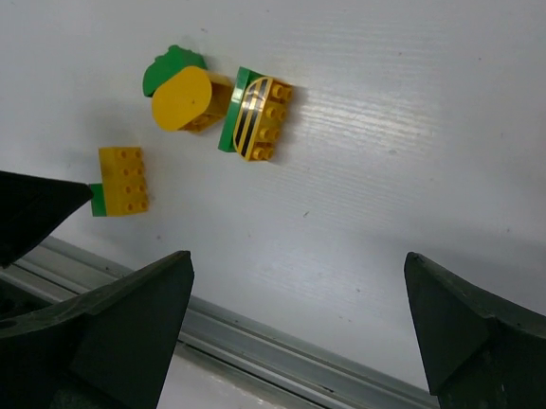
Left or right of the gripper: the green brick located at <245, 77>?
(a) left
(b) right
a
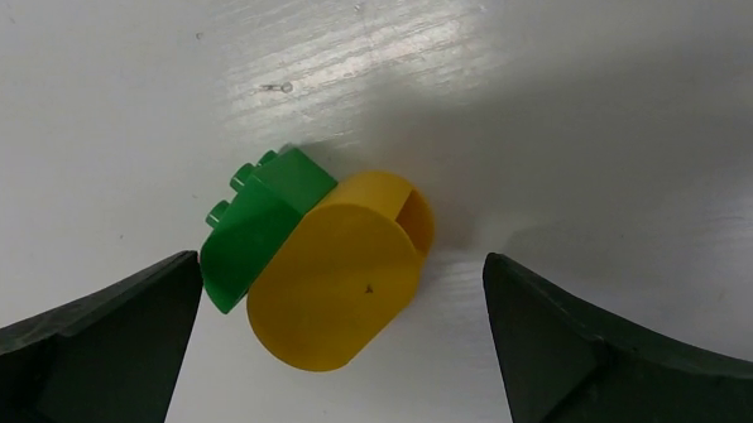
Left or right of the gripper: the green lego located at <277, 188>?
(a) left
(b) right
a
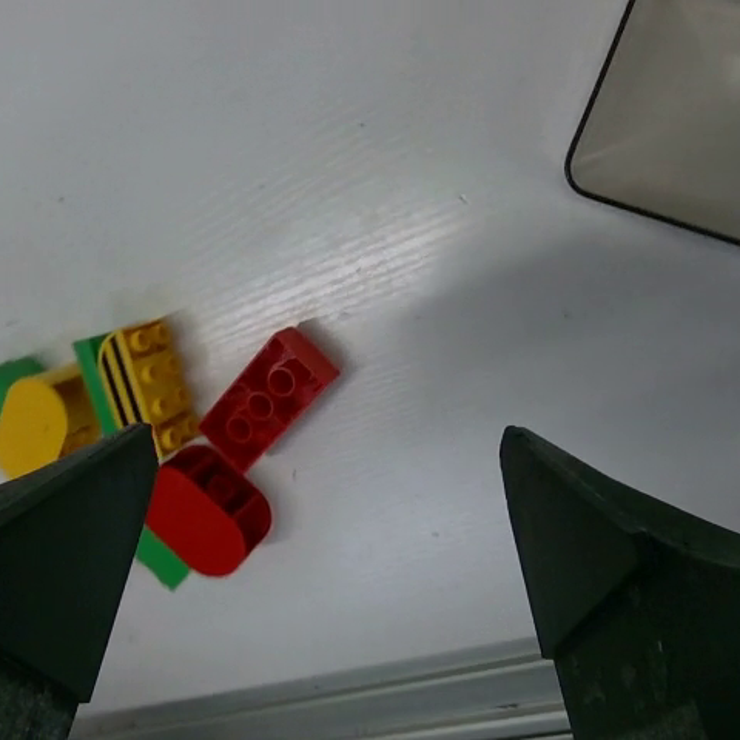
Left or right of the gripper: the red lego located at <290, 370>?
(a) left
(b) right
a
